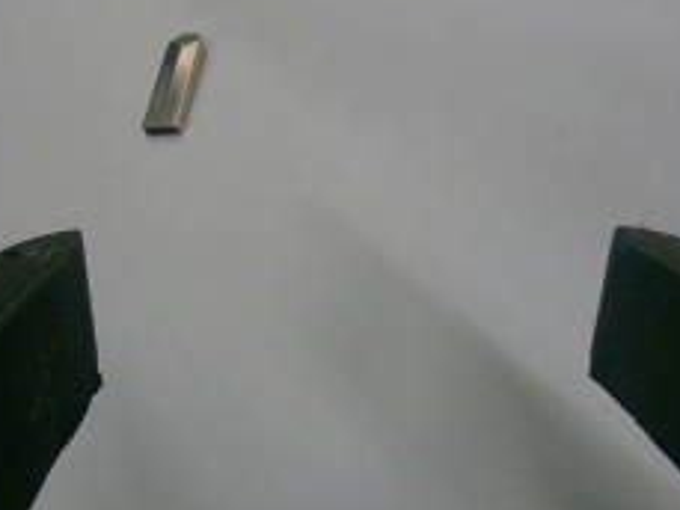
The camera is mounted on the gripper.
What distance is the spot at [396, 185] from the camera at (inches)?
Around 7 inches.
Checking: how far is the spot at [396, 185] from the spot at [360, 274] (inches)?
Around 1 inch.
Estimate the camera's range to the spot at [212, 137]. Measure in inches.
Around 7 inches.
Verify: the spot at [152, 306] has smaller depth from the camera than the spot at [307, 81]. Reply YES or NO.
YES.
How far back from the lens is the spot at [515, 40] (inches)?
Around 7 inches.
